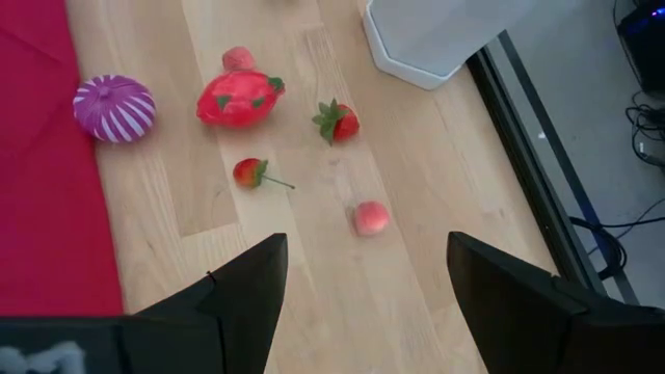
Determine the bigger item in real life: the pink ball at (372, 217) or the red fruit at (241, 95).
Answer: The red fruit
To place the pink ball at (372, 217) at the red fruit at (241, 95), would a person move it down or up in the picture?
Answer: Up
Along the horizontal axis of the image, is the purple-white striped ball at (114, 103) left or right of the strawberry at (336, 118)?
Answer: Left
is the purple-white striped ball at (114, 103) left or right of the red fruit at (241, 95) in this picture?
Answer: Left
In image coordinates, is the purple-white striped ball at (114, 103) located right or left of the pink ball at (372, 217)?
Answer: Left
